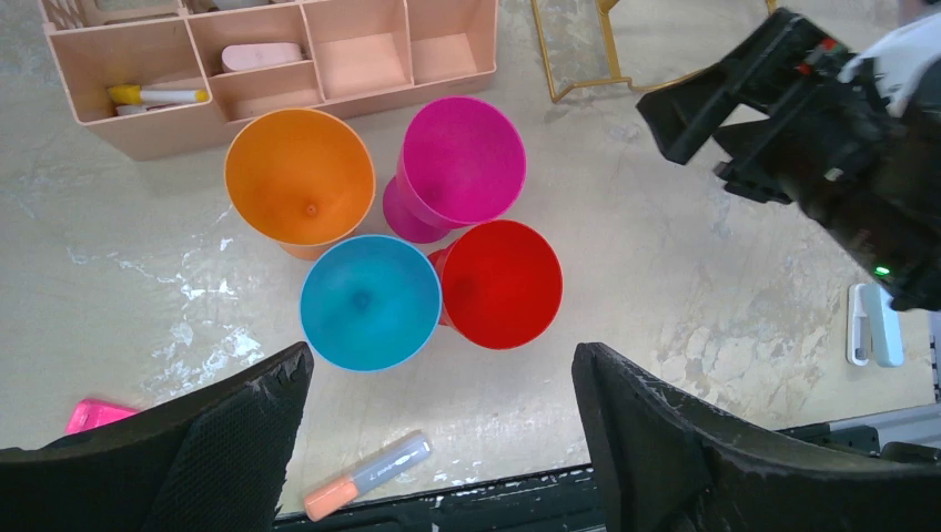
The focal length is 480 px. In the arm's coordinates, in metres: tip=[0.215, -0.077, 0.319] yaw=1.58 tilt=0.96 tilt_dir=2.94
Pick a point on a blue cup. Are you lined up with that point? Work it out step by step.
Blue cup: at (371, 294)
Spot straight below the gripper: (382, 331)
Offset right in the image ≈ -0.007 m
Offset up in the image ≈ 0.029 m
Image right, in the arm's axes = (cos(yaw), sin(yaw)) = (cos(1.58), sin(1.58)) = (-0.009, 1.000)
Image up, in the arm's axes = (-sin(yaw), cos(yaw)) = (-1.000, -0.009)
Move = offset right · image right + offset up · image up = -0.007 · (-0.009, 1.000) + 0.029 · (-1.000, -0.009) = (-0.029, -0.007) m
Goal = tip + move = (0.215, -0.077) + (-0.029, -0.007) = (0.186, -0.084) m
Length of the move = √((-0.029)² + (-0.007)²) = 0.030 m
Lined up (within 0.02 m)? 0.030 ≥ 0.02, so no
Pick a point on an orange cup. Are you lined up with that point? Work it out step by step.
Orange cup: at (299, 163)
Spot straight below the gripper: (382, 331)
Offset right in the image ≈ -0.062 m
Offset up in the image ≈ 0.118 m
Image right, in the arm's axes = (cos(yaw), sin(yaw)) = (cos(1.58), sin(1.58)) = (-0.009, 1.000)
Image up, in the arm's axes = (-sin(yaw), cos(yaw)) = (-1.000, -0.009)
Move = offset right · image right + offset up · image up = -0.062 · (-0.009, 1.000) + 0.118 · (-1.000, -0.009) = (-0.117, -0.063) m
Goal = tip + move = (0.215, -0.077) + (-0.117, -0.063) = (0.098, -0.140) m
Length of the move = √((-0.117)² + (-0.063)²) = 0.133 m
Lined up (within 0.02 m)? 0.133 ≥ 0.02, so no
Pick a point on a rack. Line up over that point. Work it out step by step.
Rack: at (396, 52)
Spot straight below the gripper: (382, 331)
Offset right in the image ≈ 0.013 m
Offset up in the image ≈ 0.253 m
Image right, in the arm's axes = (cos(yaw), sin(yaw)) = (cos(1.58), sin(1.58)) = (-0.009, 1.000)
Image up, in the arm's axes = (-sin(yaw), cos(yaw)) = (-1.000, -0.009)
Move = offset right · image right + offset up · image up = 0.013 · (-0.009, 1.000) + 0.253 · (-1.000, -0.009) = (-0.253, 0.011) m
Goal = tip + move = (0.215, -0.077) + (-0.253, 0.011) = (-0.038, -0.066) m
Length of the move = √((-0.253)² + 0.011²) = 0.253 m
Lined up to begin with (within 0.02 m)? 0.253 ≥ 0.02, so no
